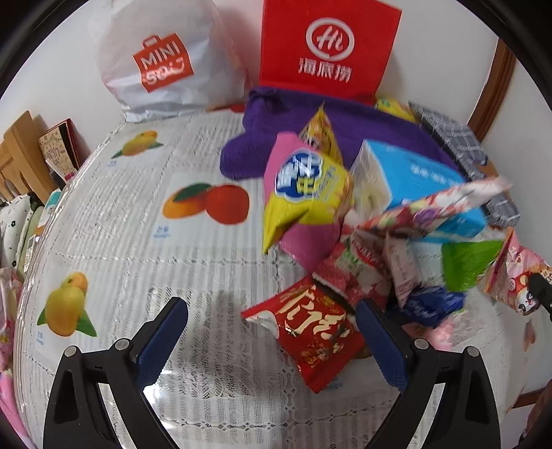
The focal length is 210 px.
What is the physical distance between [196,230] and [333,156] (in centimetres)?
13.0

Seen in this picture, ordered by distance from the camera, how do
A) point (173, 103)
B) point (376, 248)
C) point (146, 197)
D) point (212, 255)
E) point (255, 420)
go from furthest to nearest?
1. point (173, 103)
2. point (146, 197)
3. point (212, 255)
4. point (376, 248)
5. point (255, 420)

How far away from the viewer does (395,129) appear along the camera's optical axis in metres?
0.328

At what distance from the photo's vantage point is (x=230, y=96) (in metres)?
0.310

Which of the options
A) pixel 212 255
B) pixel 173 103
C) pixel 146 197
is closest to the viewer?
pixel 212 255

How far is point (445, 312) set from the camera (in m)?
0.103

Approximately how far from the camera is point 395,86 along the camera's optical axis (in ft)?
1.188

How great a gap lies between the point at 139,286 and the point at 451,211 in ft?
0.735

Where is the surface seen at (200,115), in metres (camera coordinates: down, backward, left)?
(-0.209, -0.297, 0.120)

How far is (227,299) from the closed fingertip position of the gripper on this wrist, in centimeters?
3.4

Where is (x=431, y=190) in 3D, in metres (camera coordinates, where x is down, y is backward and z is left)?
(-0.045, -0.148, -0.143)

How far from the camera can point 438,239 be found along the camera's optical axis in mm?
179

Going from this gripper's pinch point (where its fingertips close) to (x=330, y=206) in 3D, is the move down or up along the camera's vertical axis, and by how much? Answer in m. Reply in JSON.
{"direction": "up", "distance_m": 0.056}

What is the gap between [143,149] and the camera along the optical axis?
0.237m

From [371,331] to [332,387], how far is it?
0.054 metres

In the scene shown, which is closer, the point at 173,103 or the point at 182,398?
the point at 182,398

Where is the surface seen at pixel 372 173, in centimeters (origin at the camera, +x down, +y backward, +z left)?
(-6.0, -16.8, -9.0)

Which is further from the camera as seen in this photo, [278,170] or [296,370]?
[278,170]

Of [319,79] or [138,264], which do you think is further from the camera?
[319,79]

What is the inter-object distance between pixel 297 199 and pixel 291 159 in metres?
0.032

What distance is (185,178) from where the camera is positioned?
206 millimetres

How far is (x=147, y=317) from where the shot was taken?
126 millimetres

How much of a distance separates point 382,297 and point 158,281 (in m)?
0.162

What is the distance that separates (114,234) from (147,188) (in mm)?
63

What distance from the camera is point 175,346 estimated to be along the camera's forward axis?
11.8 centimetres

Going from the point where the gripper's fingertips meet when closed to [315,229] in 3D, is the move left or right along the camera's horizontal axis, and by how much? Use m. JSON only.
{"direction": "right", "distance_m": 0.027}

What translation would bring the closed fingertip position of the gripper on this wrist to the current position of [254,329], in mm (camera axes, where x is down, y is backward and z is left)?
(24, -1, 12)
